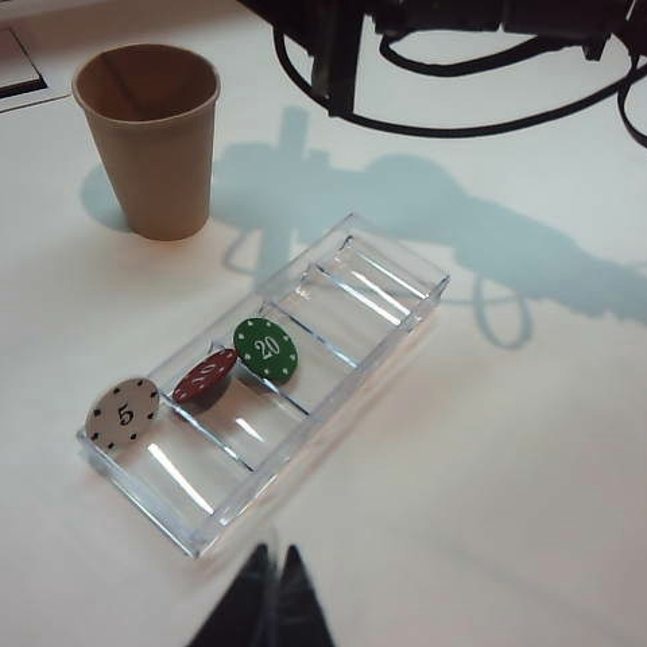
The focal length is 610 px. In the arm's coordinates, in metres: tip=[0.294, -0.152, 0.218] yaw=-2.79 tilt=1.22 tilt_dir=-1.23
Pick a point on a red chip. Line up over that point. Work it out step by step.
Red chip: at (204, 379)
Spot straight below the gripper: below the picture
Offset right in the picture ≈ -0.049 m
Offset up in the picture ≈ 0.142 m
Picture right, in the arm's axes = (cos(yaw), sin(yaw)) = (cos(-2.79), sin(-2.79)) = (-0.939, -0.344)
Picture up, in the arm's axes = (-sin(yaw), cos(yaw)) = (0.344, -0.939)
Move = offset right * picture right + offset up * picture up = -0.049 * (-0.939, -0.344) + 0.142 * (0.344, -0.939) = (0.095, -0.116) m
Goal = tip + move = (0.294, -0.152) + (0.095, -0.116) = (0.389, -0.268) m
Distance to move = sqrt(0.095^2 + (-0.116)^2) = 0.150 m
Lined up to begin with (within 0.02 m)? 0.150 >= 0.02, so no
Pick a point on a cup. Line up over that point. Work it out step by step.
Cup: at (151, 135)
Spot straight below the gripper: below the picture
Offset right in the picture ≈ -0.083 m
Offset up in the picture ≈ 0.241 m
Picture right, in the arm's axes = (cos(yaw), sin(yaw)) = (cos(-2.79), sin(-2.79)) = (-0.939, -0.344)
Picture up, in the arm's axes = (-sin(yaw), cos(yaw)) = (0.344, -0.939)
Move = offset right * picture right + offset up * picture up = -0.083 * (-0.939, -0.344) + 0.241 * (0.344, -0.939) = (0.161, -0.198) m
Goal = tip + move = (0.294, -0.152) + (0.161, -0.198) = (0.455, -0.350) m
Distance to move = sqrt(0.161^2 + (-0.198)^2) = 0.255 m
Lined up to begin with (within 0.02 m)? 0.255 >= 0.02, so no
